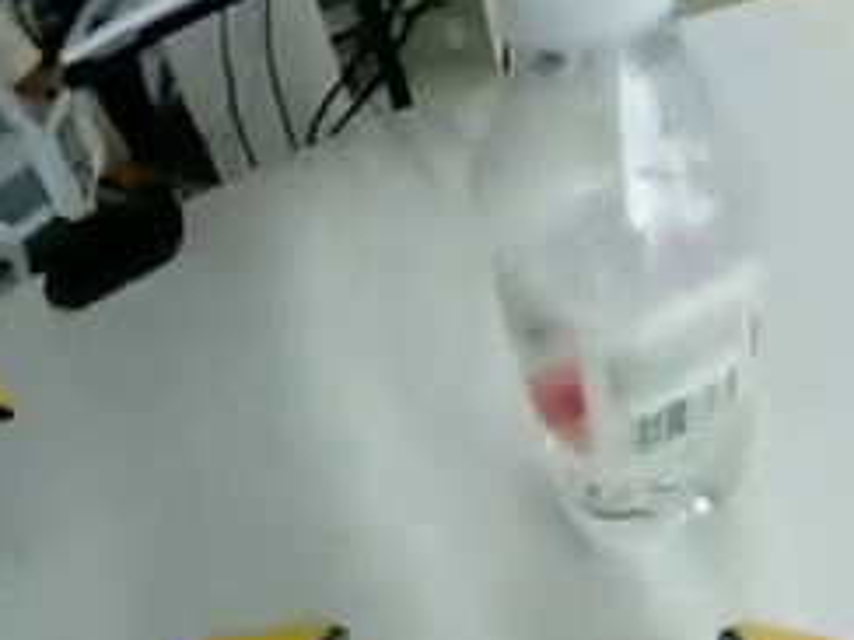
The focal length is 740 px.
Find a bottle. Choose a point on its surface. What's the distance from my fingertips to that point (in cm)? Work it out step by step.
Where the fingertips would meet: at (582, 612), depth ≈ 12.8 cm
Bottle: at (617, 211), depth ≈ 12.8 cm
Ahead = object depth - fingertip depth = 12.8 - 12.8 = 0.0 cm
Right of the fingertips ≈ 0.6 cm
Down from the fingertips ≈ -7.3 cm
Distance = sqrt(ahead^2 + right^2 + down^2) = sqrt(0.0^2 + 0.6^2 + (-7.3)^2) = 7.3 cm
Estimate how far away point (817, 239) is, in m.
0.30
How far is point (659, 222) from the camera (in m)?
0.13
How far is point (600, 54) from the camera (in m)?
0.12
